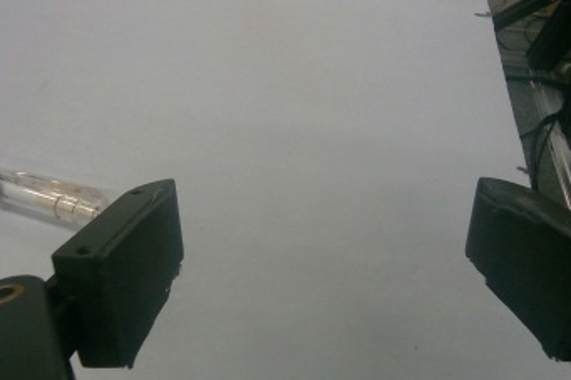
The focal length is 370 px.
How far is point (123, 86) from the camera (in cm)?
18.9
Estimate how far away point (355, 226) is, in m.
0.15
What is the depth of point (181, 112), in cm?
18.0
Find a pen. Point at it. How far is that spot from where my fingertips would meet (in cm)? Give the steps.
Where the fingertips would meet: pixel (328, 222), depth: about 11.2 cm
Pen: pixel (69, 201), depth: about 15.3 cm
Ahead = object depth - fingertip depth = 15.3 - 11.2 = 4.1 cm
Right of the fingertips: about -10.6 cm
Down from the fingertips: about -0.6 cm
Distance = sqrt(ahead^2 + right^2 + down^2) = sqrt(4.1^2 + (-10.6)^2 + (-0.6)^2) = 11.4 cm
